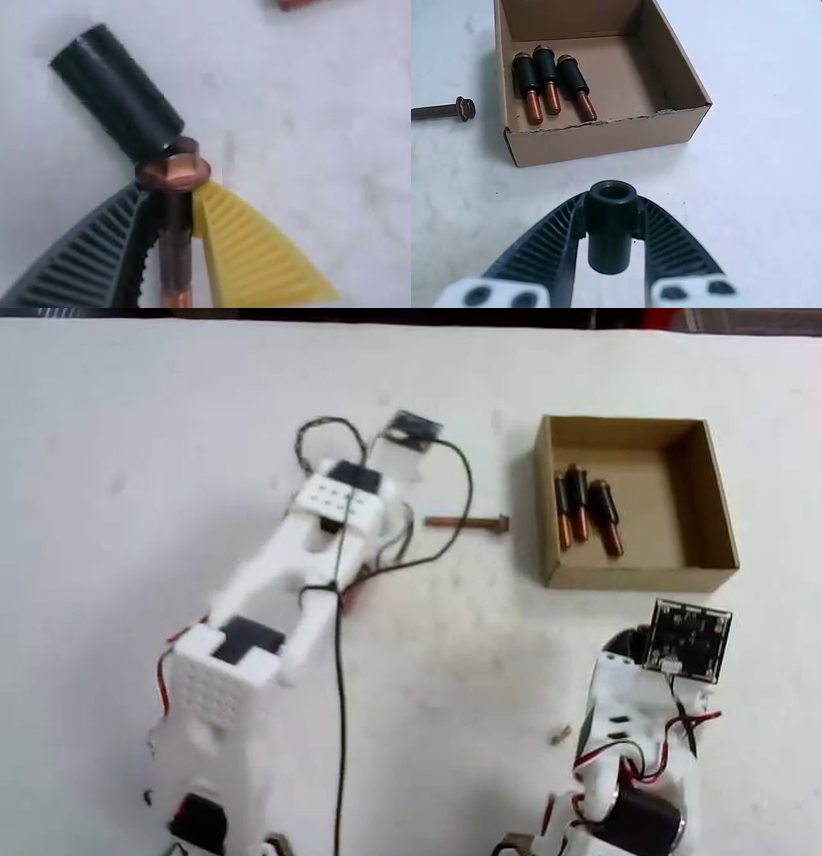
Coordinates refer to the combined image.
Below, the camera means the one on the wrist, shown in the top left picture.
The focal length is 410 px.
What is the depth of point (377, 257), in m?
0.133
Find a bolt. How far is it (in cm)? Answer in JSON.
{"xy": [173, 281], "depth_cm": 12.3}
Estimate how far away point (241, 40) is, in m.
0.118
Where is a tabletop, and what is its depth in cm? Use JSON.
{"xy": [357, 126], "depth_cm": 12.3}
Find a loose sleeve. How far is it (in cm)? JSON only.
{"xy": [116, 91], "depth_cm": 11.1}
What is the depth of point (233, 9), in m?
0.116
